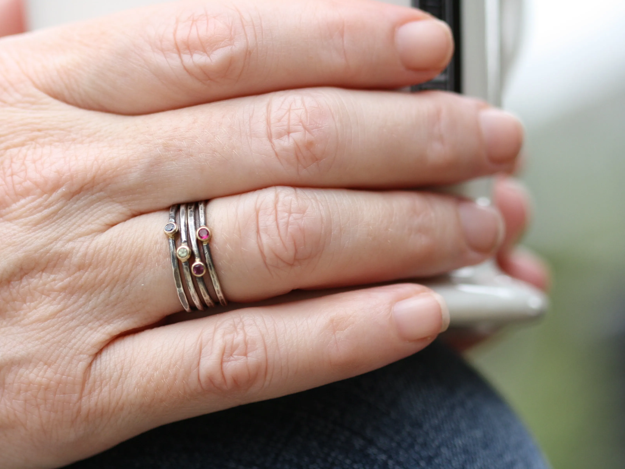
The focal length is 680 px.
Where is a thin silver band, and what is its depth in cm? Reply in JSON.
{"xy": [176, 262], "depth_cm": 12.1}
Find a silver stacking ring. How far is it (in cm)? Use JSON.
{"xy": [188, 250], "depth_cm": 12.0}
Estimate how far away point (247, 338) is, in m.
0.122
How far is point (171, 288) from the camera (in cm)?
12.3
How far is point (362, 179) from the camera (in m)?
0.130
